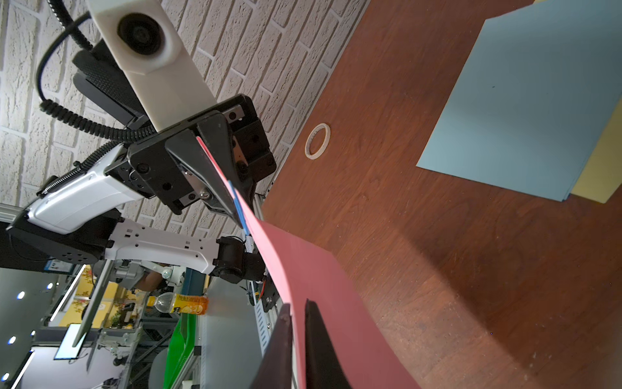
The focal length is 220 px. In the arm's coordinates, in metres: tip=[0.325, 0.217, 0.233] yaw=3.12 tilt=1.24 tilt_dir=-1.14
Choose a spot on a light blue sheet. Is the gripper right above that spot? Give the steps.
Light blue sheet: at (534, 98)
Going straight down, the gripper lands at: (482, 328)
Offset right in the picture ≈ 0.119 m
Offset up in the picture ≈ 0.195 m
Picture right, in the arm's axes = (cos(yaw), sin(yaw)) = (cos(3.12), sin(3.12)) = (-1.000, 0.022)
Picture up, in the arm's axes = (-sin(yaw), cos(yaw)) = (-0.022, -1.000)
Move = offset right * picture right + offset up * picture up = 0.119 * (-1.000, 0.022) + 0.195 * (-0.022, -1.000) = (-0.123, -0.192) m
Target = tip + move = (0.325, 0.217) + (-0.123, -0.192) = (0.202, 0.025) m
Distance to move = sqrt((-0.123)^2 + (-0.192)^2) = 0.228 m
Lined up (within 0.02 m)? 0.228 >= 0.02, so no
